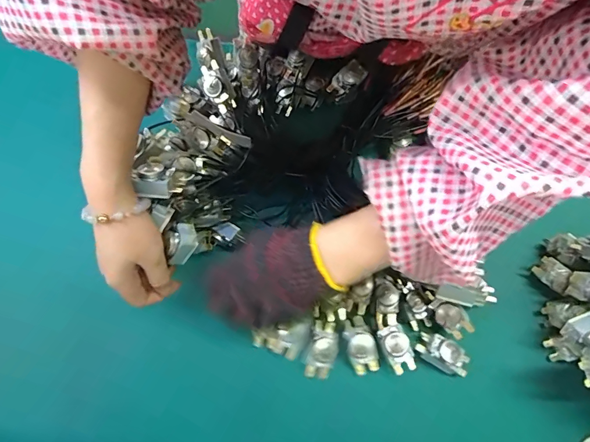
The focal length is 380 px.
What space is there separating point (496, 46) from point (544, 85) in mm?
99

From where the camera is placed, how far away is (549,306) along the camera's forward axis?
0.43 meters

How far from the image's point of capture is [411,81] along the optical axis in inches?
18.09

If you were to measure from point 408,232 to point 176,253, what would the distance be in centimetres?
22.4

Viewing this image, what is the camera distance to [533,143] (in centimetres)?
22.4

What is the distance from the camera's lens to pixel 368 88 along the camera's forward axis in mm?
467

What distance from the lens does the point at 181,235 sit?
0.36 meters

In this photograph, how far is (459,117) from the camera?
0.25 meters

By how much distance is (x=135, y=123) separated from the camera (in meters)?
0.32

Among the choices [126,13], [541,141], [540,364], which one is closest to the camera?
[541,141]

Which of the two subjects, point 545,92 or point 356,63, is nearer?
point 545,92

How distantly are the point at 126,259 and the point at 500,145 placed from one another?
31.0 cm

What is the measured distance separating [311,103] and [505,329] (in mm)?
367

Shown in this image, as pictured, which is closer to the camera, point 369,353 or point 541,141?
point 541,141

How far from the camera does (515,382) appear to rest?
0.42 metres

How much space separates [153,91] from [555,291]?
1.562ft

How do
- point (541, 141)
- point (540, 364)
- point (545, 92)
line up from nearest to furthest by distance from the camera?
point (545, 92) → point (541, 141) → point (540, 364)

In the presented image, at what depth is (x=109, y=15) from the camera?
24.8 cm

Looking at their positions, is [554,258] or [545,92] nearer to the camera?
[545,92]

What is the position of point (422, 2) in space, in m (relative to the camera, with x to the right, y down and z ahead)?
(0.068, -0.117, 0.200)

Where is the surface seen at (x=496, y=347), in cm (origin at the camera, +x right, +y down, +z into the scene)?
(23.4, 14.7, 43.7)

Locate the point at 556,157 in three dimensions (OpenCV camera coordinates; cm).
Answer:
(15.5, -3.8, 22.3)

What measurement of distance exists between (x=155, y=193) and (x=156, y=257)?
5.9 cm
